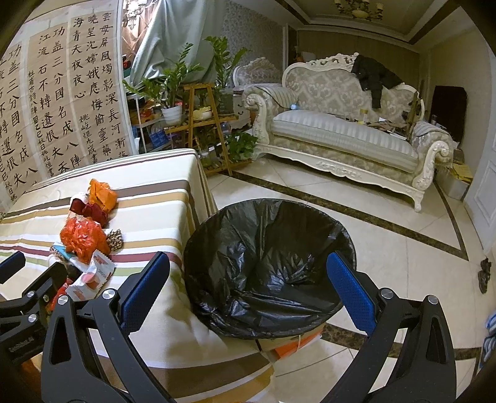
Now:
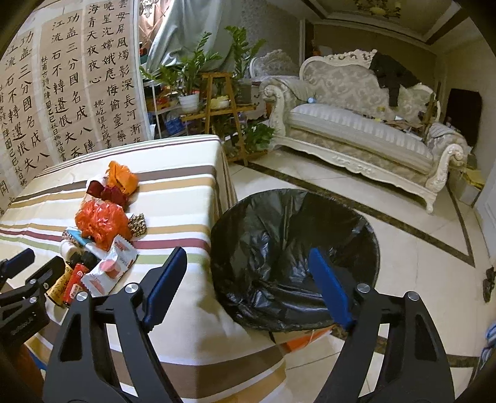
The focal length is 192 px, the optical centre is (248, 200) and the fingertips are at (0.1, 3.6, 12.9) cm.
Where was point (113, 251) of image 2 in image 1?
[93, 264]
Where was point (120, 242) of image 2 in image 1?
[99, 256]
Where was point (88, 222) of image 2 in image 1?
[70, 238]
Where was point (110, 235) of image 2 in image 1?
[89, 250]
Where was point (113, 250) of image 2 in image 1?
[92, 264]
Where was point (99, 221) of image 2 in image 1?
[80, 237]
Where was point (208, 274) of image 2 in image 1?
[180, 285]
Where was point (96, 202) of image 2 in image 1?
[77, 219]
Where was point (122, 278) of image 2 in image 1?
[102, 289]
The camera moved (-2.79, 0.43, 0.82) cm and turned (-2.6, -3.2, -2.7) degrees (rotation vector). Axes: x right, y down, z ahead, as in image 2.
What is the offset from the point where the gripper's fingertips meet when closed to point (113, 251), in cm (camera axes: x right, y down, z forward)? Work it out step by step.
Same point in image 1: (93, 264)
Lens distortion: too large to triangulate
Estimated depth ≈ 14.9 cm
Right of the camera ≈ -13.3 cm
Down from the camera ≈ 5.0 cm
From the fingertips = (right, down, depth) - fingertips = (-13.3, 5.0, 14.9) - (0.1, 3.6, 12.9) = (-13.4, 1.4, 2.0) cm
Would closing now pinch that exact spot? no
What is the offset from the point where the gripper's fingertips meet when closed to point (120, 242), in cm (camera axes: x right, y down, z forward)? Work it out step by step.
Same point in image 1: (99, 256)
Lens distortion: too large to triangulate
Estimated depth ≈ 15.8 cm
Right of the camera ≈ -12.9 cm
Down from the camera ≈ 4.2 cm
From the fingertips = (right, down, depth) - fingertips = (-12.9, 4.2, 15.8) - (0.1, 3.6, 12.9) = (-13.0, 0.6, 2.9) cm
Would closing now pinch that exact spot? no
